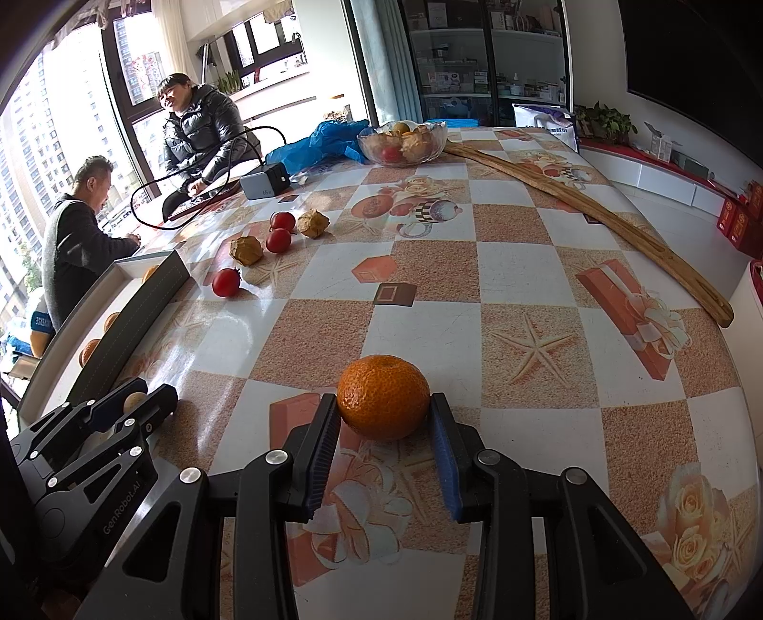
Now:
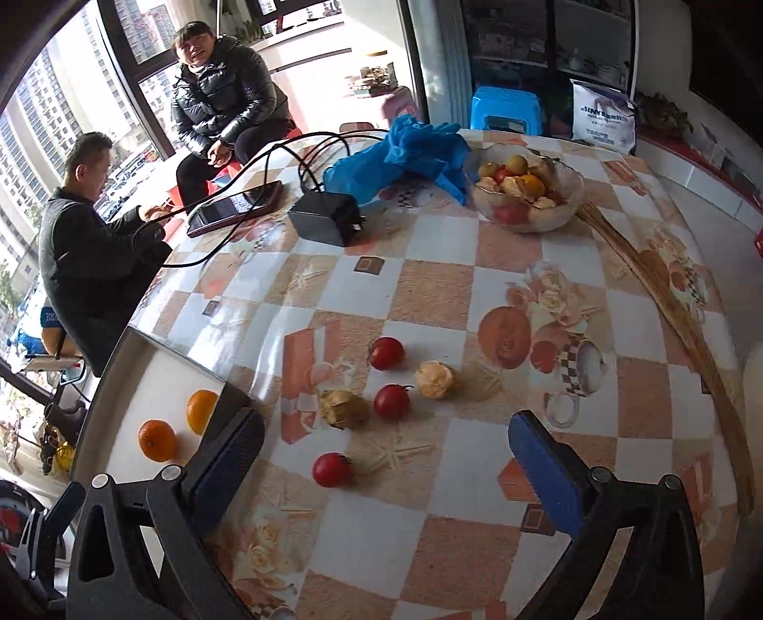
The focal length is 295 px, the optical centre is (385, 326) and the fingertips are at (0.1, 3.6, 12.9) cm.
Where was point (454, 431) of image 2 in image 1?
[321, 250]
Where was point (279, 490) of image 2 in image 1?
[188, 315]
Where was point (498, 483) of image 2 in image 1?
[352, 274]
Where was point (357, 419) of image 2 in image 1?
[255, 259]
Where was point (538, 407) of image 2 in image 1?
[392, 231]
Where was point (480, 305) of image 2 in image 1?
[357, 198]
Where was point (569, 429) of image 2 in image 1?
[420, 238]
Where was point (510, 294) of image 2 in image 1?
[381, 191]
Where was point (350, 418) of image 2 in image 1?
[249, 258]
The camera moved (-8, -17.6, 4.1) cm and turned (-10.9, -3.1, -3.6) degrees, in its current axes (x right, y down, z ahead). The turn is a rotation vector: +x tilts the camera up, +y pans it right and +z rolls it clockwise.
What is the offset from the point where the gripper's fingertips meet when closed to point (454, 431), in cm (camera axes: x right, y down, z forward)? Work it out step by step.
Same point in image 1: (321, 250)
Lens distortion: small
With the camera's turn undone = (321, 250) rotated by (10.9, 3.1, 3.6) degrees = (341, 184)
Shift in y = 184 - 431 = -247 px
Pixels from centre = 184 - 326 = -142 px
Depth = (focal length × move down - pixels from centre × move ahead) / shift = (295 × (-17.6) - (-142) × 4.1) / (-247) = (-5192 - (-582.2)) / (-247) = -4609.8 / (-247) = 18.7 cm
Right of the camera ≈ 4.7 cm
Down from the camera ≈ 7.1 cm
From the fingertips = (right, down, depth) - fingertips = (4.7, 7.1, 18.7) - (0.1, 3.6, 12.9) = (4.6, 3.5, 5.8) cm
If I closed now, would that point be between the fingertips? no
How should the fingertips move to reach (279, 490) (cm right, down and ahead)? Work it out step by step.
Same point in image 1: (188, 315)
Lens distortion: too large to triangulate
Depth by eye ≈ 17.5 cm
Right of the camera ≈ -7.5 cm
Down from the camera ≈ 11.6 cm
From the fingertips = (right, down, depth) - fingertips = (-7.5, 11.6, 17.5) - (0.1, 3.6, 12.9) = (-7.6, 8.0, 4.6) cm
If I closed now, would that point be between the fingertips? no
